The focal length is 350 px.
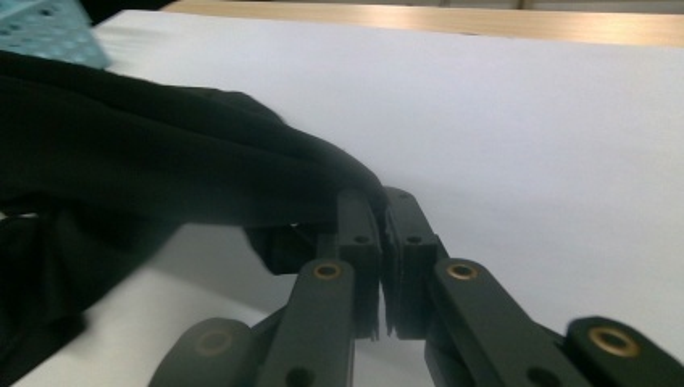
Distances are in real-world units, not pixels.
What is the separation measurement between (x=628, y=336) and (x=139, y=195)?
0.611ft

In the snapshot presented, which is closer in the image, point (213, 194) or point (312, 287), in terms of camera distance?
point (312, 287)

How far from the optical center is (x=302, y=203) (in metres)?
0.155

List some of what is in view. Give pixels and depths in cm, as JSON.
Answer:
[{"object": "cloth", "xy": [160, 152], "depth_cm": 16.5}]

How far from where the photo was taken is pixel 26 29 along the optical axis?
350mm

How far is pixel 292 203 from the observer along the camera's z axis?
0.513ft

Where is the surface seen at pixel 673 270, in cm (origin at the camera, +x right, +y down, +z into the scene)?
(13.9, 3.2, 14.6)

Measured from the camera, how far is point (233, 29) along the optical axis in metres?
0.418

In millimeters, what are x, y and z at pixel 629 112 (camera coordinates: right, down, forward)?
(174, -49, 209)

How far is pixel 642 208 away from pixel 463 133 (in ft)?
0.328

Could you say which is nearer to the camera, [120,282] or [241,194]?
[241,194]

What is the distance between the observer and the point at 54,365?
17.4cm

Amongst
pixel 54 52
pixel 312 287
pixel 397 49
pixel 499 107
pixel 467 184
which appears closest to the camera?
pixel 312 287

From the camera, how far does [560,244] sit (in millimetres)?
163

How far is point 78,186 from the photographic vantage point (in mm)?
173

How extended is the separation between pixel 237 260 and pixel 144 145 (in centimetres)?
7.6

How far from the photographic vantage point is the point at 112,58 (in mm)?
434

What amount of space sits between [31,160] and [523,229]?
249 millimetres
